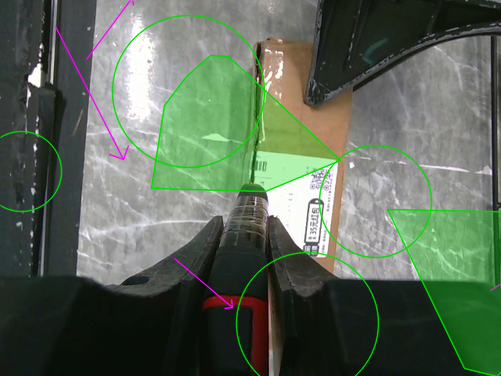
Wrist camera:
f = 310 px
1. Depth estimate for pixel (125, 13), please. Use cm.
Pixel (125, 13) lies at roughly 26.9 centimetres from the camera.
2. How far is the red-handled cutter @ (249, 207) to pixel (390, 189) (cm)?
The red-handled cutter @ (249, 207) and pixel (390, 189) are 22.8 centimetres apart.
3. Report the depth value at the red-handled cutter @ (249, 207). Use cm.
Along the camera's viewing axis, the red-handled cutter @ (249, 207) is 14.7 centimetres out.
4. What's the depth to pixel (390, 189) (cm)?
The distance between the lens and pixel (390, 189) is 32.3 centimetres.
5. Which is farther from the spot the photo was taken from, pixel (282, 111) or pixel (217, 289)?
Given pixel (282, 111) and pixel (217, 289), the farther one from the lens is pixel (282, 111).
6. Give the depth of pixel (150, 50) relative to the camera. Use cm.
The estimated depth of pixel (150, 50) from the camera is 27.5 centimetres.
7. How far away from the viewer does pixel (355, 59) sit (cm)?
Pixel (355, 59) lies at roughly 18.9 centimetres from the camera.
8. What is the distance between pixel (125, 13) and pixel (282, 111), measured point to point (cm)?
The distance separating pixel (125, 13) and pixel (282, 111) is roughly 17.4 centimetres.
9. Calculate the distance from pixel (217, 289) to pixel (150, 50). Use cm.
The vector from pixel (217, 289) to pixel (150, 50) has a length of 25.5 centimetres.
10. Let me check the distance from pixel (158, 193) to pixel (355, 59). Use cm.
The Euclidean distance from pixel (158, 193) to pixel (355, 59) measures 20.1 centimetres.
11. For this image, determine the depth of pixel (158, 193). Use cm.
The depth of pixel (158, 193) is 28.8 centimetres.
